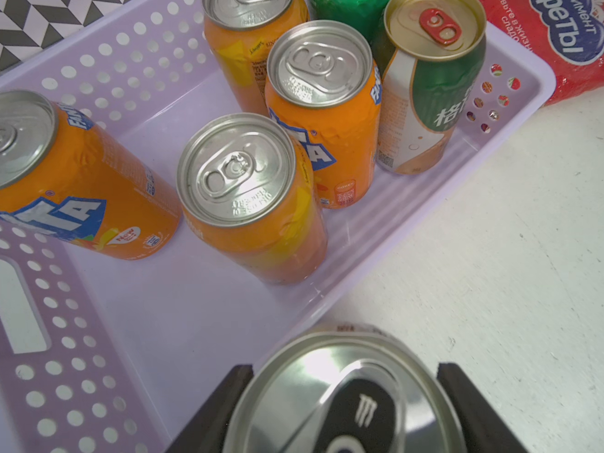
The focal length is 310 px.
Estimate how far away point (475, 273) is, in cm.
23.4
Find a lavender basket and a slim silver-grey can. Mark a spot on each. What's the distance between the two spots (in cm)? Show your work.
Lavender basket: pixel (55, 332), depth: about 18.4 cm
Slim silver-grey can: pixel (340, 407), depth: about 7.0 cm
Difference across the image: about 16.9 cm
Depth difference = 18.4 - 7.0 = 11.4 cm
Total distance = sqrt(difference across the image^2 + depth difference^2) = sqrt(16.9^2 + 11.4^2) = 20.4 cm
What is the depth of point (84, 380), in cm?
17.8
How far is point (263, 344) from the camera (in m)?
0.222
